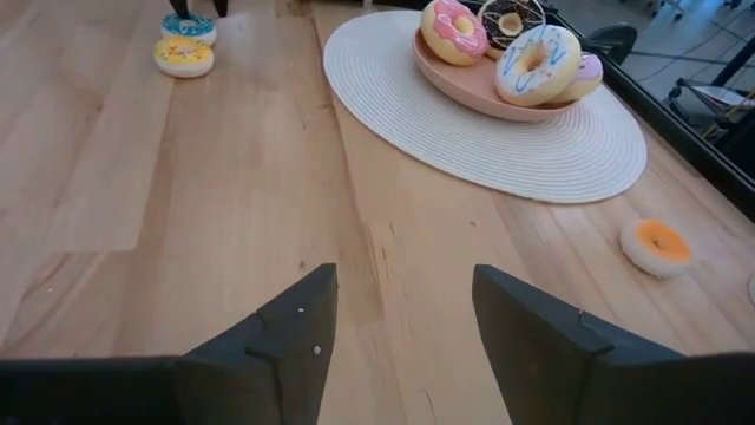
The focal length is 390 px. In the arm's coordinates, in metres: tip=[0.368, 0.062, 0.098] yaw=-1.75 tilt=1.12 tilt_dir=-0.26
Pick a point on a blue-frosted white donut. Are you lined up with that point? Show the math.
Blue-frosted white donut: pixel (195, 27)
Going straight down, the gripper lands at: (356, 405)
Offset right in the image: about -0.171 m
Offset up in the image: about 0.317 m
Image right, in the arm's axes = (cos(yaw), sin(yaw)) = (cos(-1.75), sin(-1.75)) = (-0.178, -0.984)
Image up, in the arm's axes = (-sin(yaw), cos(yaw)) = (0.984, -0.178)
Move = offset right * image right + offset up * image up = -0.171 * (-0.178, -0.984) + 0.317 * (0.984, -0.178) = (0.342, 0.112) m
Goal = tip + move = (0.368, 0.062) + (0.342, 0.112) = (0.710, 0.174) m
Length of the move = sqrt(0.342^2 + 0.112^2) = 0.360 m
Lined up (within 0.02 m)? 0.360 >= 0.02, so no
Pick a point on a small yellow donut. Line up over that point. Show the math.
Small yellow donut: pixel (184, 58)
Going straight down, the gripper lands at: (356, 405)
Offset right in the image: about -0.164 m
Offset up in the image: about 0.263 m
Image right, in the arm's axes = (cos(yaw), sin(yaw)) = (cos(-1.75), sin(-1.75)) = (-0.178, -0.984)
Image up, in the arm's axes = (-sin(yaw), cos(yaw)) = (0.984, -0.178)
Move = offset right * image right + offset up * image up = -0.164 * (-0.178, -0.984) + 0.263 * (0.984, -0.178) = (0.288, 0.115) m
Goal = tip + move = (0.368, 0.062) + (0.288, 0.115) = (0.656, 0.177) m
Length of the move = sqrt(0.288^2 + 0.115^2) = 0.310 m
Lined up before moving (within 0.02 m)? 0.310 >= 0.02, so no
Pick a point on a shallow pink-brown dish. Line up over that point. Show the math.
Shallow pink-brown dish: pixel (465, 83)
Going straight down, the gripper lands at: (356, 405)
Offset right in the image: about 0.101 m
Offset up in the image: about 0.320 m
Image right, in the arm's axes = (cos(yaw), sin(yaw)) = (cos(-1.75), sin(-1.75)) = (-0.178, -0.984)
Image up, in the arm's axes = (-sin(yaw), cos(yaw)) = (0.984, -0.178)
Move = offset right * image right + offset up * image up = 0.101 * (-0.178, -0.984) + 0.320 * (0.984, -0.178) = (0.297, -0.156) m
Goal = tip + move = (0.368, 0.062) + (0.297, -0.156) = (0.665, -0.094) m
Length of the move = sqrt(0.297^2 + (-0.156)^2) = 0.335 m
Lined up before moving (within 0.02 m)? 0.335 >= 0.02, so no
